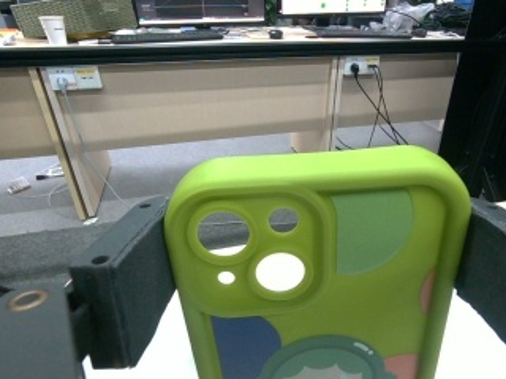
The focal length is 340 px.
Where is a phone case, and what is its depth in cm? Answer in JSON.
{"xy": [315, 303], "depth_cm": 9.4}
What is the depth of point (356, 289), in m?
0.093
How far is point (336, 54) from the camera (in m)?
1.060
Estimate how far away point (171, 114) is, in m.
1.523
